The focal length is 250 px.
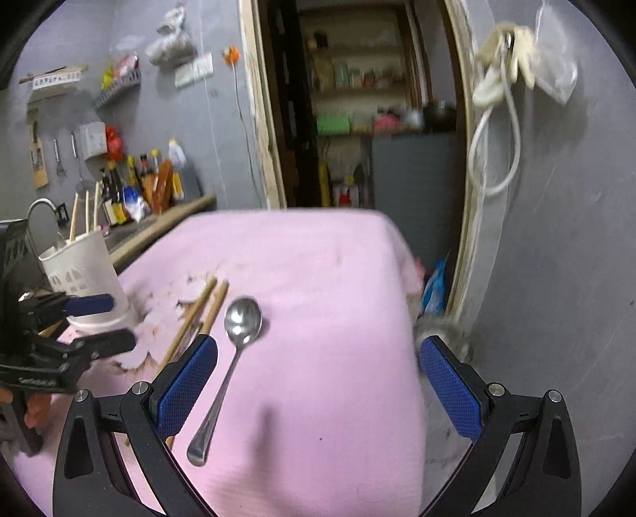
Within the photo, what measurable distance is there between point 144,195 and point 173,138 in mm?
266

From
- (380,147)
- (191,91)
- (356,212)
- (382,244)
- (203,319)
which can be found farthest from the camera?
(380,147)

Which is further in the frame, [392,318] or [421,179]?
[421,179]

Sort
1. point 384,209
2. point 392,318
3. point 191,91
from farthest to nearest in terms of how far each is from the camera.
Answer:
point 384,209 > point 191,91 > point 392,318

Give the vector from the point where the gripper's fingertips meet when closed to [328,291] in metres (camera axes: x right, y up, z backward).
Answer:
(0.012, 0.010, -0.127)

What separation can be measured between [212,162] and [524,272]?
1.124 m

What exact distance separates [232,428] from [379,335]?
0.136 metres

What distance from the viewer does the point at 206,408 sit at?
150 millimetres

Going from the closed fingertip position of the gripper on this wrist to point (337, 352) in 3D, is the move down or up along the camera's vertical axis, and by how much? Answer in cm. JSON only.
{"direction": "down", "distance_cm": 3.2}

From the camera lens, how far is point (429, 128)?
0.986 metres

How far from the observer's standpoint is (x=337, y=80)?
1549 millimetres

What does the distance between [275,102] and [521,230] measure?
3.090 feet

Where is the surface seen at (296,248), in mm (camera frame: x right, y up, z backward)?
(-28, 25, -357)

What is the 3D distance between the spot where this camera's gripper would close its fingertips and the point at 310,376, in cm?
6.0

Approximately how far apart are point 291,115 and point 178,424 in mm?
1660

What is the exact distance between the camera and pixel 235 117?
69.1 centimetres

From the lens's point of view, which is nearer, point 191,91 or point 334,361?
point 334,361

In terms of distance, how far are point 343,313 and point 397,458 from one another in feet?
0.456

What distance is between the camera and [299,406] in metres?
0.147

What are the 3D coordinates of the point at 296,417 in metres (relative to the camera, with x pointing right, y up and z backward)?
(-0.013, -0.100, -0.139)

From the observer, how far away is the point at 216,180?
0.820m

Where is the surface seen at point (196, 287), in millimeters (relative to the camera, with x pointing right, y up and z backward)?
(-158, -29, -296)

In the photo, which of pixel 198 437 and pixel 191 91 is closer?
pixel 198 437

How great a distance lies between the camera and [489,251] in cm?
75.2

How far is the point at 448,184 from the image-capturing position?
1024 millimetres

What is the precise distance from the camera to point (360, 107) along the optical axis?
1675mm

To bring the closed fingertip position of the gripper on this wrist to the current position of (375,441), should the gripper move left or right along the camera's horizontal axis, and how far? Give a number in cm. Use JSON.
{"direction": "right", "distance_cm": 3.5}
